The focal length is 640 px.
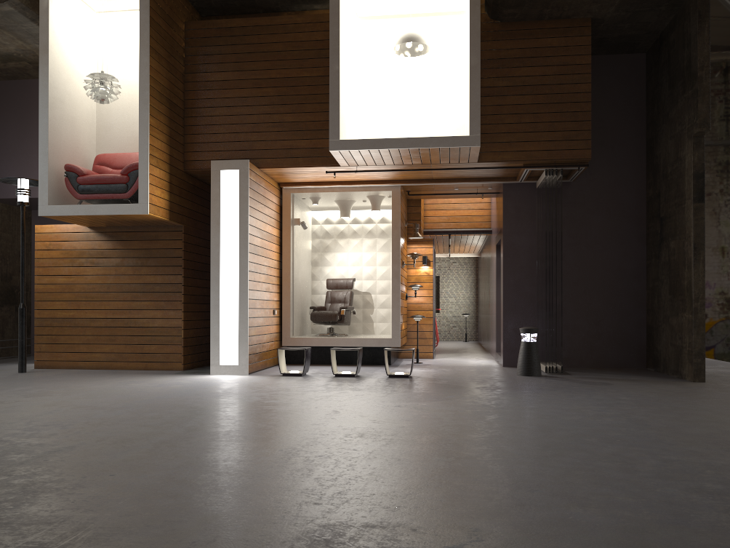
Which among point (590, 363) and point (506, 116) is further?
point (590, 363)

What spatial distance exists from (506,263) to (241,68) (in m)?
5.19

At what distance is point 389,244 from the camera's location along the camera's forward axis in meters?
12.4

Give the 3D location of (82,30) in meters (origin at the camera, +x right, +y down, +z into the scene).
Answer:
(-4.26, -3.67, 9.93)

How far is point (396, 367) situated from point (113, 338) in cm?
449

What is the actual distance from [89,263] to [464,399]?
21.4 ft

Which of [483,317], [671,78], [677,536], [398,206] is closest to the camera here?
[677,536]

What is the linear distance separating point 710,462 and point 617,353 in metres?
6.77

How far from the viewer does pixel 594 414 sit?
5.67 meters

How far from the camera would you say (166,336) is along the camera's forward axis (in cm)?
985

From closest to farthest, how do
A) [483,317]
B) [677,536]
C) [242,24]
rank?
[677,536], [242,24], [483,317]

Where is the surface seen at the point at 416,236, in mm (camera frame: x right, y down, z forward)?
(936, -686, 11810)

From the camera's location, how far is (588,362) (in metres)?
10.4

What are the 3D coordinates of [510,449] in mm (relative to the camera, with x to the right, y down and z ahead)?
(964, 1164, 4222)

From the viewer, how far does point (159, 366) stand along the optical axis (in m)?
9.84

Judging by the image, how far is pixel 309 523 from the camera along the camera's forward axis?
273cm

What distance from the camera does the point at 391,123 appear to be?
409 inches

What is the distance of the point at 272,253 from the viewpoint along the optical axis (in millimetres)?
10497

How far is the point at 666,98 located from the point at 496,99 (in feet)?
8.18

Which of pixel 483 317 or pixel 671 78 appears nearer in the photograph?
pixel 671 78

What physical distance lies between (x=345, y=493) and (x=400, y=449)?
109 cm

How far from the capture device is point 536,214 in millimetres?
10622

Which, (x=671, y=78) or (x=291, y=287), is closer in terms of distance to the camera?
(x=671, y=78)
